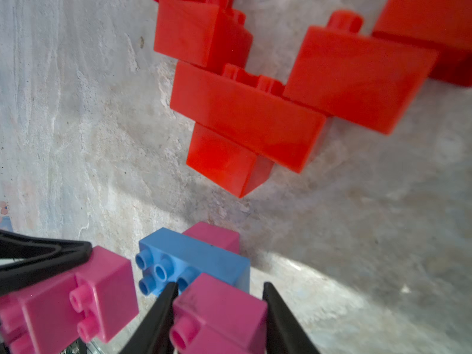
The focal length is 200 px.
Measure the sideways offset of the blue brick located at (x=173, y=257) from the jaws. (in cm) Reply in plain English.
I need to move sideways to line up with the blue brick located at (x=173, y=257), and the move is 3 centimeters left.
Report the horizontal and vertical correction that brings the gripper in line with the red lego located at (x=358, y=77). (in cm) Reply in plain English.
Before approaching the red lego located at (x=358, y=77), the arm must first move 4 centimeters right and 9 centimeters up.
Compute the distance between the fingertips and the pink brick located at (x=213, y=305). (in cm) Reply in plain English.
From the fingertips, the distance to the pink brick located at (x=213, y=305) comes to 2 centimeters.
